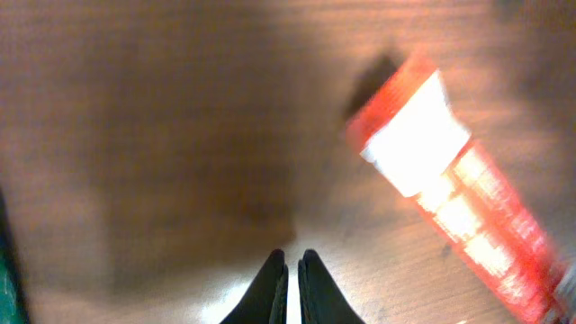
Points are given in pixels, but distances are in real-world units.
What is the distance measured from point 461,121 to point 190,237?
0.11 m

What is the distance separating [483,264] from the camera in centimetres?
12.4

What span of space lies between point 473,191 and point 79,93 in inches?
5.76

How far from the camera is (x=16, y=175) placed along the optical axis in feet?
0.29

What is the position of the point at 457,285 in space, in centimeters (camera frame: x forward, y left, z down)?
(12.5, -7.3, 5.4)

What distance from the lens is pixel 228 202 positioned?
0.10m

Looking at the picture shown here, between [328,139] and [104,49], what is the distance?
0.258 feet

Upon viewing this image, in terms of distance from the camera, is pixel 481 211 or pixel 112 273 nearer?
pixel 112 273

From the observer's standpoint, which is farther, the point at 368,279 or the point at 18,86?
the point at 368,279

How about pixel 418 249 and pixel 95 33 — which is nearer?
pixel 95 33

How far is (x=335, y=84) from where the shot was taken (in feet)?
0.35

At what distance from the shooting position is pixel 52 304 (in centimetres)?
9.4

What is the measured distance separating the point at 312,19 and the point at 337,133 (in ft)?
0.14

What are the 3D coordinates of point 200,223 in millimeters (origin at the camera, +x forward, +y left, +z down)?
(101, 31, 21)

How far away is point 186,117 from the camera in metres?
0.10

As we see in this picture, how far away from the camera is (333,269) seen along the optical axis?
0.11 metres

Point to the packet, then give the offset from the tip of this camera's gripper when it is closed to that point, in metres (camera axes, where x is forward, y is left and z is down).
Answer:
[450, 198], offset (0.019, -0.064, -0.019)

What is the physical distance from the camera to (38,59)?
0.09 meters
